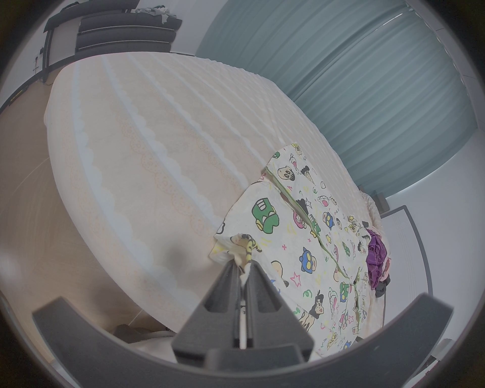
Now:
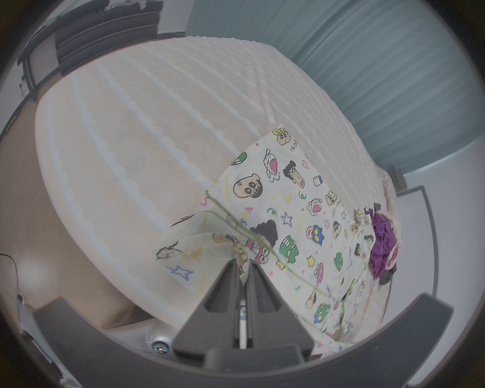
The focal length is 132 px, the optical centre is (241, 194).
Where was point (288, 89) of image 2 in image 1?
[288, 119]
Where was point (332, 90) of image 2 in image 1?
[320, 123]
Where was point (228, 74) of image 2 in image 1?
[245, 98]
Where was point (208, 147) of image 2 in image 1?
[240, 149]
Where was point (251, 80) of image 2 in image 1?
[262, 106]
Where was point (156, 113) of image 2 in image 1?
[193, 111]
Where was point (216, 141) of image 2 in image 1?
[245, 146]
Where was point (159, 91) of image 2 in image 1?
[193, 95]
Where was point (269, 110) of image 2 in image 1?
[279, 132]
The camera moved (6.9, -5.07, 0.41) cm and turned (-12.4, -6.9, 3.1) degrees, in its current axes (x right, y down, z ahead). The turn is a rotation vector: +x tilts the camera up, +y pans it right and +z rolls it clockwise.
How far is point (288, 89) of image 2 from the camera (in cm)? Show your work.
Same point in image 1: (288, 119)
Lens distortion: too large to triangulate
Estimated depth ~ 42.0 cm
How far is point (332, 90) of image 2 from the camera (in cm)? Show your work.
Same point in image 1: (320, 123)
Lens distortion: too large to triangulate
Estimated depth ~ 90.4 cm
